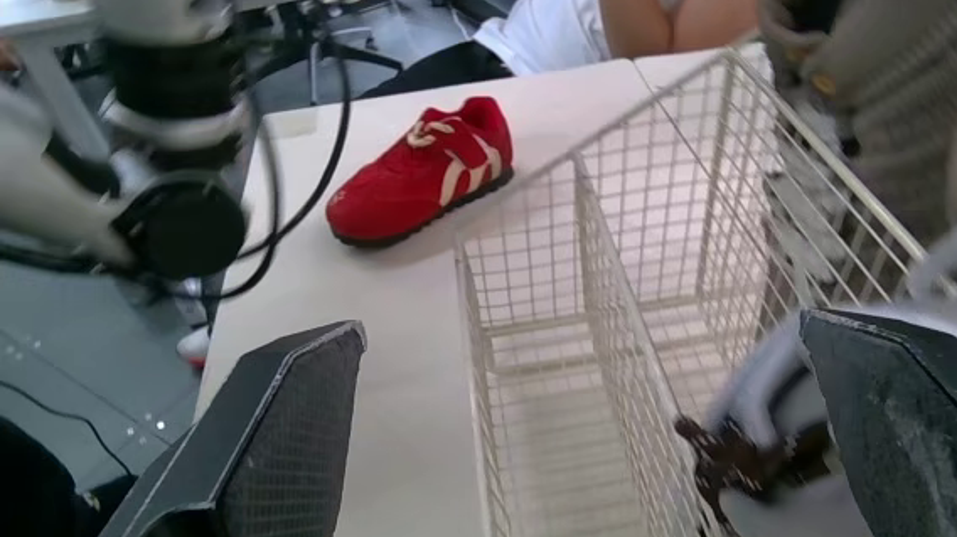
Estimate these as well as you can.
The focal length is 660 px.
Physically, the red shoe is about 16 centimetres in length.
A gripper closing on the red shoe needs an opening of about 7 centimetres.
